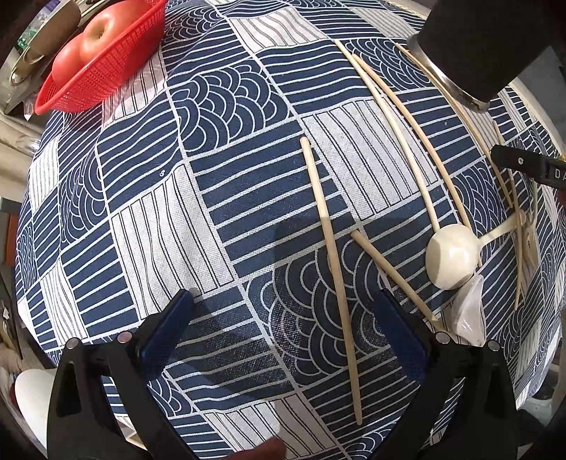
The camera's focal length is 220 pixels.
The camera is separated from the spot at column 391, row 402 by 9.2 cm.
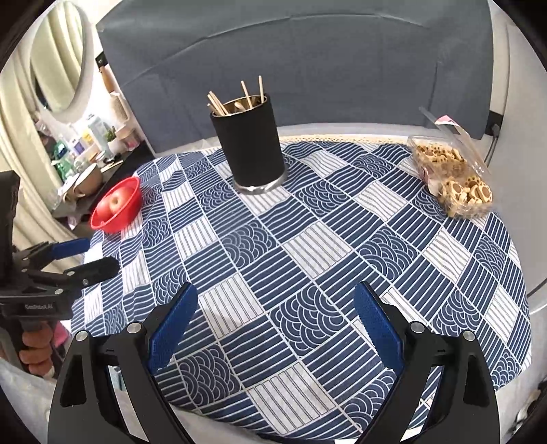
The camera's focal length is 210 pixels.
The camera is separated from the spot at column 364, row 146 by 42.2 cm.
